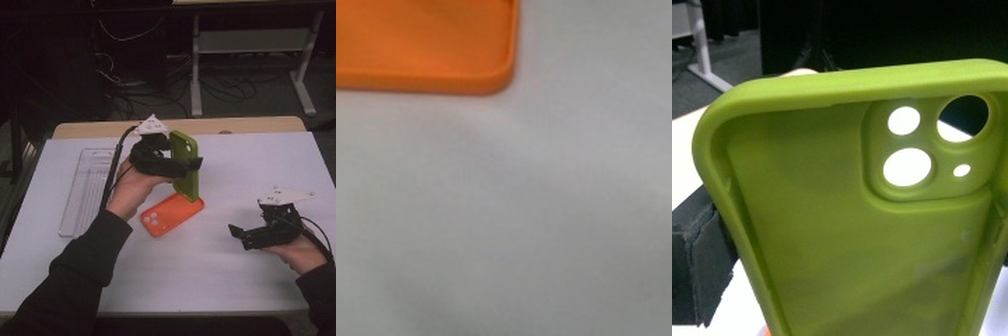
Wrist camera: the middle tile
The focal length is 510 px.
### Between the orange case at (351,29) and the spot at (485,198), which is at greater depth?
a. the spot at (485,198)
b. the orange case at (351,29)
b.

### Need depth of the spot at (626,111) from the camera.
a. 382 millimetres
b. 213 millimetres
b.

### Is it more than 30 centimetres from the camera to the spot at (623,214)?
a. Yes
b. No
b.

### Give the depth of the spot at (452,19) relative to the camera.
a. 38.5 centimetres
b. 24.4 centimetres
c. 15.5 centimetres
b.

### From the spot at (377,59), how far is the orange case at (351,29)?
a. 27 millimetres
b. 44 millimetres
a.

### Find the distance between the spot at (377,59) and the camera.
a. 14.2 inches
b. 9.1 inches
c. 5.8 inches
b.

